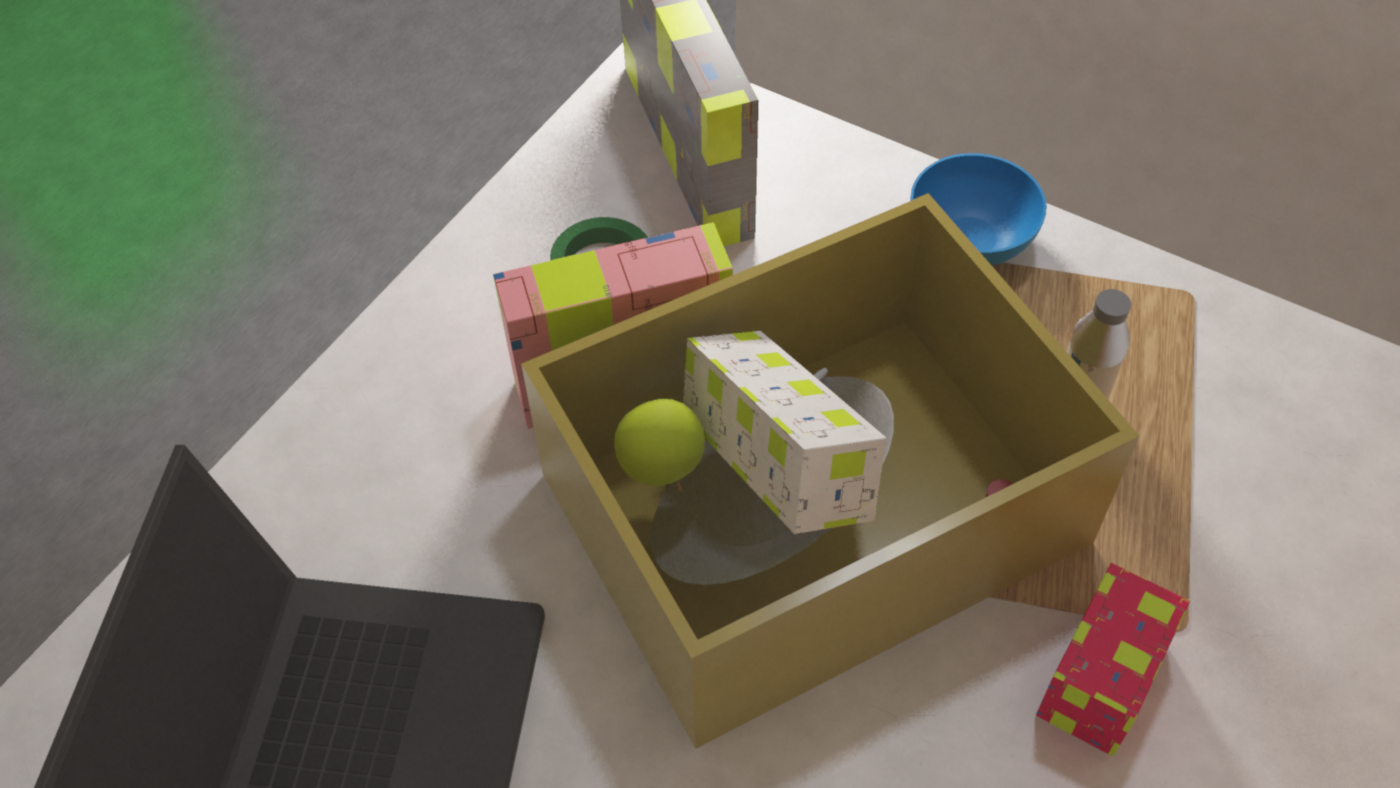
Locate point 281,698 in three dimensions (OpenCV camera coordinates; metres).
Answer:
(-0.346, 0.251, 1.160)

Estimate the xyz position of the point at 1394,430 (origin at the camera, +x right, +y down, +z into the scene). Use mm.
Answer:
(650, 34, 1314)

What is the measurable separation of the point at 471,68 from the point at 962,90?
1507 millimetres

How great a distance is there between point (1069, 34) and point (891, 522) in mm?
711

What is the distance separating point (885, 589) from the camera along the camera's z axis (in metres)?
1.085

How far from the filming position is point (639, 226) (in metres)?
1.478

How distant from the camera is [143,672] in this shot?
1013 mm

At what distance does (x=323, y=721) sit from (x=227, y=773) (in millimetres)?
82

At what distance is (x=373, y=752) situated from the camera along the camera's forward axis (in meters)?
1.131

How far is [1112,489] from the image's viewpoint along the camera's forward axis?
1168 mm

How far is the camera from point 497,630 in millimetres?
1193

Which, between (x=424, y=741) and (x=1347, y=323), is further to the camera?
(x=1347, y=323)

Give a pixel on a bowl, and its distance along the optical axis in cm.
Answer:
(986, 201), 147.2 cm

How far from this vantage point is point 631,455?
3.754 ft

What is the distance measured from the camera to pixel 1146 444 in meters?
1.306

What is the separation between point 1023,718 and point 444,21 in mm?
2389

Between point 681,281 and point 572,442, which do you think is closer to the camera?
point 572,442

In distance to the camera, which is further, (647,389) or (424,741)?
(647,389)
